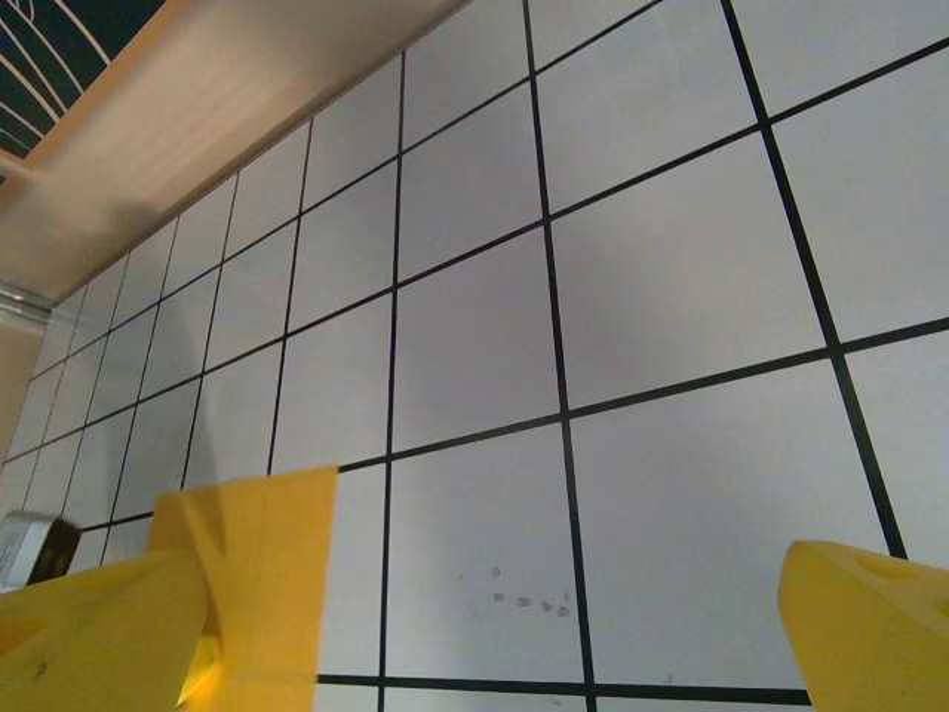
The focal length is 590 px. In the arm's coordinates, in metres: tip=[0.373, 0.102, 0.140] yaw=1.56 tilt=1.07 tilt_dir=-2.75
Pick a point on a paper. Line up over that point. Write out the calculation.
Paper: pixel (263, 571)
Spot straight below the gripper: (721, 618)
Offset right in the picture ~ -0.241 m
Offset up in the picture ~ 0.035 m
Picture right, in the arm's axes = (cos(yaw), sin(yaw)) = (cos(1.56), sin(1.56)) = (0.011, 1.000)
Picture up, in the arm's axes = (-sin(yaw), cos(yaw)) = (-1.000, 0.011)
Move = offset right * picture right + offset up * picture up = -0.241 * (0.011, 1.000) + 0.035 * (-1.000, 0.011) = (-0.038, -0.241) m
Goal = tip + move = (0.373, 0.102) + (-0.038, -0.241) = (0.335, -0.139) m
Distance to move = sqrt((-0.038)**2 + (-0.241)**2) = 0.244 m
Lined up before the move (within 0.02 m)? 0.244 >= 0.02, so no
